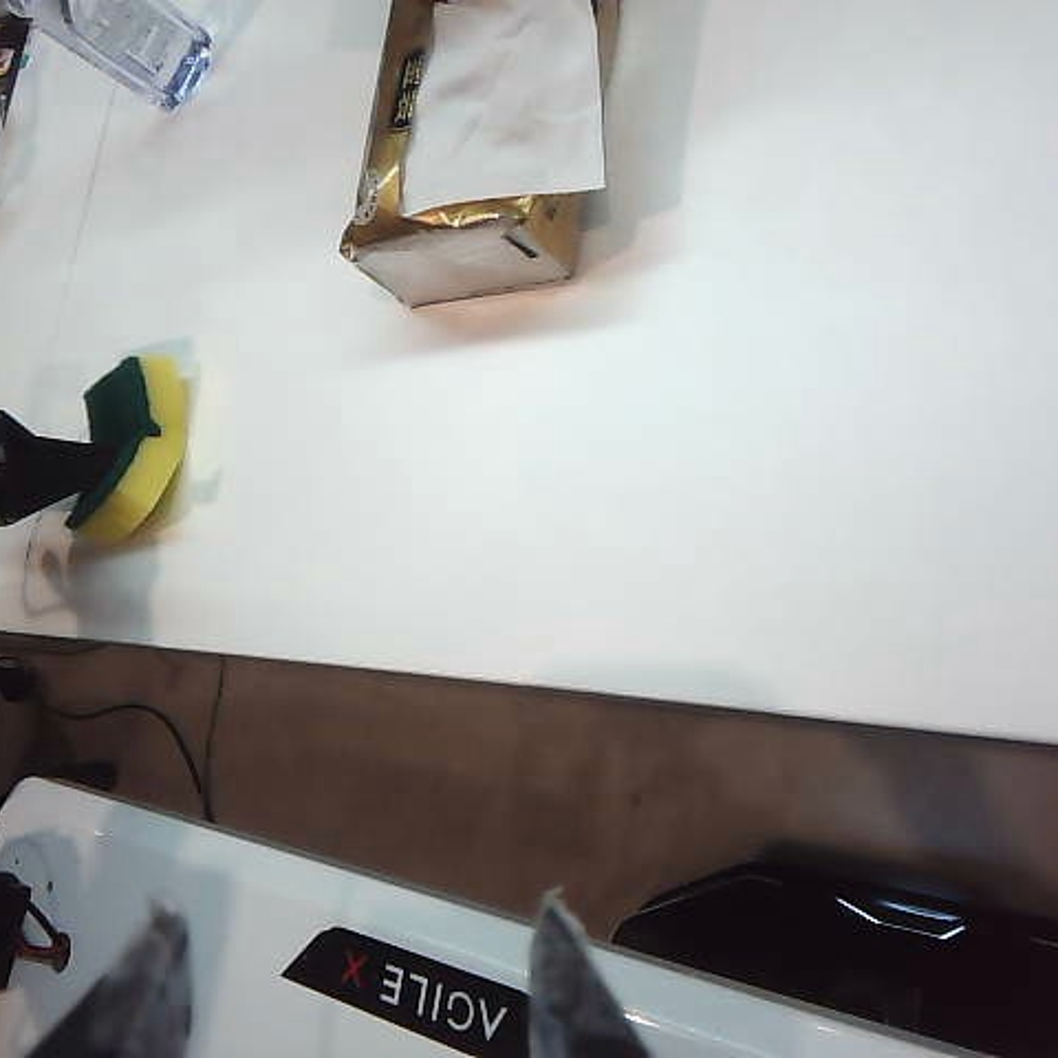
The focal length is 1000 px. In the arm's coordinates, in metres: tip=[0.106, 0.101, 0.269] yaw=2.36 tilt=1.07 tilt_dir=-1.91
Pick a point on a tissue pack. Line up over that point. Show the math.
Tissue pack: at (479, 247)
Spot straight below the gripper: (993, 929)
Error right in the image ≈ -0.149 m
Error up in the image ≈ 0.264 m
Image right, in the arm's axes = (cos(yaw), sin(yaw)) = (cos(2.36), sin(2.36)) = (-0.710, 0.704)
Image up, in the arm's axes = (-sin(yaw), cos(yaw)) = (-0.704, -0.710)
Move = error right × image right + error up × image up = -0.149 × (-0.710, 0.704) + 0.264 × (-0.704, -0.710) = (-0.080, -0.292) m
Target = tip + move = (0.106, 0.101) + (-0.080, -0.292) = (0.026, -0.191) m
Distance to move = √((-0.080)² + (-0.292)²) = 0.303 m
Lined up before the move (within 0.02 m)? 0.303 ≥ 0.02, so no
